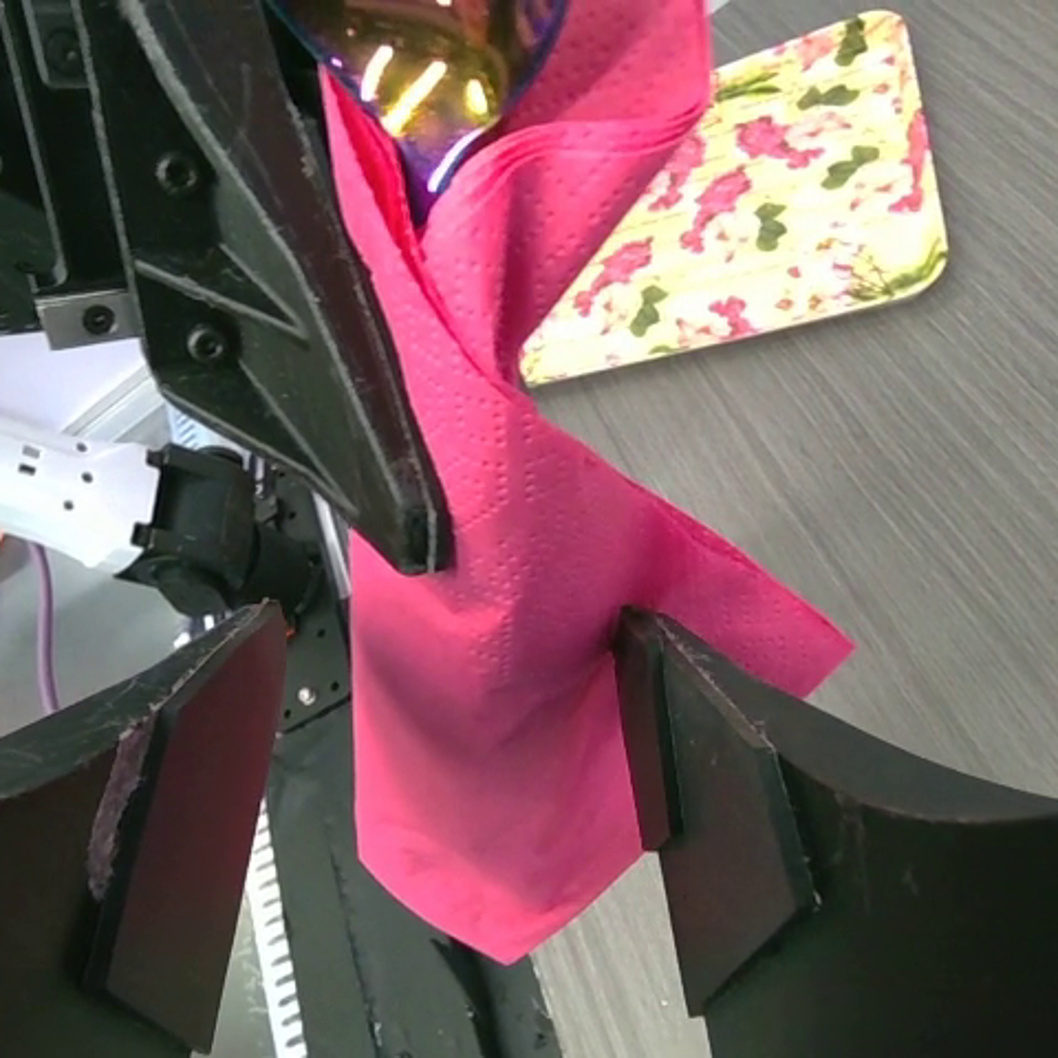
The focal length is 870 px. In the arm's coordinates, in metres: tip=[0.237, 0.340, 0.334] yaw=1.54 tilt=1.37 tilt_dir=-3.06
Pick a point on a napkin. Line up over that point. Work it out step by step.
Napkin: at (494, 805)
Where the gripper would land: (450, 631)
Error right in the image ≈ 0.000 m
Error up in the image ≈ -0.027 m
Image right, in the arm's axes = (cos(yaw), sin(yaw)) = (cos(1.54), sin(1.54)) = (0.031, 1.000)
Image up, in the arm's axes = (-sin(yaw), cos(yaw)) = (-1.000, 0.031)
Move = error right × image right + error up × image up = 0.000 × (0.031, 1.000) + (-0.027) × (-1.000, 0.031) = (0.027, -0.001) m
New position = tip + move = (0.237, 0.340) + (0.027, -0.001) = (0.264, 0.339) m
Distance to move = √(0.027² + (-0.001)²) = 0.027 m
Already lined up (within 0.02 m)? 0.027 ≥ 0.02, so no
